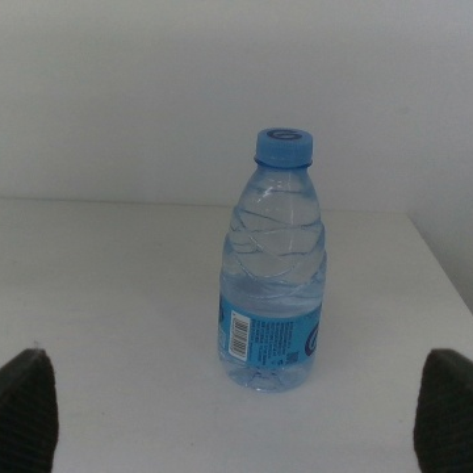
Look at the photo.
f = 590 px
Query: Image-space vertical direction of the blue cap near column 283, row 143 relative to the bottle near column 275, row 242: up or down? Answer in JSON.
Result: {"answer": "up"}
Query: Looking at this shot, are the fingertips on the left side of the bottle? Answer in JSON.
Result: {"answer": true}
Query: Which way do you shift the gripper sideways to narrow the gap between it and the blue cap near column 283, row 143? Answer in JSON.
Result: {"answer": "right"}
